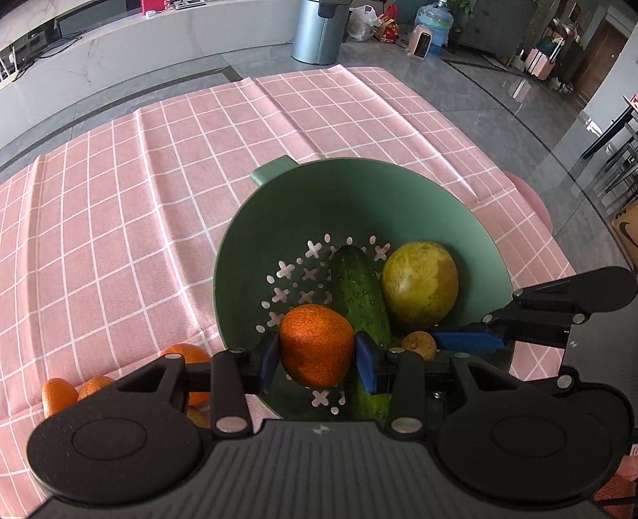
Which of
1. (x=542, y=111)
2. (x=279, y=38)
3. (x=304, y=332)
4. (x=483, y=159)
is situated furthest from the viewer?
(x=542, y=111)

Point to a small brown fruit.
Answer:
(419, 345)

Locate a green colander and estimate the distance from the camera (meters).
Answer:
[359, 188], 0.225 meters

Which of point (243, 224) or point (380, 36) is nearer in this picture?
point (243, 224)

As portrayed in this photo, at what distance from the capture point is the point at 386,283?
210mm

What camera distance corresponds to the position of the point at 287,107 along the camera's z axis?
355mm

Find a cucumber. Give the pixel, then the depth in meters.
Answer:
(357, 296), 0.196 meters

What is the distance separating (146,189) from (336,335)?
25.3 cm

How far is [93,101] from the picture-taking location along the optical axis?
922 mm

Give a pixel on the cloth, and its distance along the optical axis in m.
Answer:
(120, 224), 0.238 m

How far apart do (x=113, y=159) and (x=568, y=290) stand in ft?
1.442

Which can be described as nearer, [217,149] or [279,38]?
[217,149]

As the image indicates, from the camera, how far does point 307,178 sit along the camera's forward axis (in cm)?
20.1

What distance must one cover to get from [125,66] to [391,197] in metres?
1.522

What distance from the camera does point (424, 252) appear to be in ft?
0.665

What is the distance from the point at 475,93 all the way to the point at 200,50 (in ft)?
5.376

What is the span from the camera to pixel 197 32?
1.017m

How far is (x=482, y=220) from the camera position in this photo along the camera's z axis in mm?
316

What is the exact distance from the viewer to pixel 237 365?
0.092 m

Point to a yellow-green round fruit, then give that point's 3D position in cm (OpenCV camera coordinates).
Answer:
(419,286), at (6.7, 1.3, 19.5)

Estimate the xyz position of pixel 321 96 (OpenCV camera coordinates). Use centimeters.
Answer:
(0.2, -25.0, 38.2)

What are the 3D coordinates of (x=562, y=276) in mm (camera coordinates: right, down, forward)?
(334, 13, 308)
